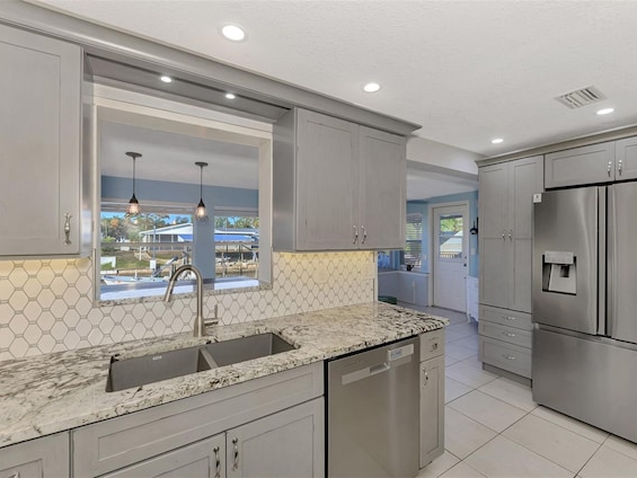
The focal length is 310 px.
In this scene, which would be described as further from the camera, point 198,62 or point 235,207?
point 235,207

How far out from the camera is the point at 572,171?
106 inches

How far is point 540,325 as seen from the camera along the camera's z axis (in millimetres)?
2765

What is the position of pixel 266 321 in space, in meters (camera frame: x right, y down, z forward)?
(-0.35, 0.57, 2.17)

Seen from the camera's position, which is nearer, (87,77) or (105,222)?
(87,77)

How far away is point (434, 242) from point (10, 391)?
6582 millimetres

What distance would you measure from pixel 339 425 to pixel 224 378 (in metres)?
0.72

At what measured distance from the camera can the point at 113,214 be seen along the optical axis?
548 centimetres

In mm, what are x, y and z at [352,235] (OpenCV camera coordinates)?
(250, -28, 2243)

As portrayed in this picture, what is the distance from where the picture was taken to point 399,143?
250 centimetres

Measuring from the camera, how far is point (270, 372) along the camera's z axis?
4.67 feet

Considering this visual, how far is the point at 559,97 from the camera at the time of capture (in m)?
2.00

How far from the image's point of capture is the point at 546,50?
1504 millimetres

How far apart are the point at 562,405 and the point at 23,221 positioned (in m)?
3.87

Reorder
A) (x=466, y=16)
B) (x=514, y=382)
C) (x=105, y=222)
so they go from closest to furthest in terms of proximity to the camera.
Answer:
(x=466, y=16), (x=514, y=382), (x=105, y=222)

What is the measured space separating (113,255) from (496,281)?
592 cm

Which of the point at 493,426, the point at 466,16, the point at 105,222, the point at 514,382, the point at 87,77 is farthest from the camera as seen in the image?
the point at 105,222

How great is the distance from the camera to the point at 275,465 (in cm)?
146

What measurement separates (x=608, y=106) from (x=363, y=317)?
229 centimetres

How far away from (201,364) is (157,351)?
0.24m

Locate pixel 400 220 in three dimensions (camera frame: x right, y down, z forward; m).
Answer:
(0.68, -0.15, 2.52)

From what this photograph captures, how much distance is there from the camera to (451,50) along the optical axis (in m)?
1.53

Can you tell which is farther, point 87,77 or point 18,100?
point 87,77
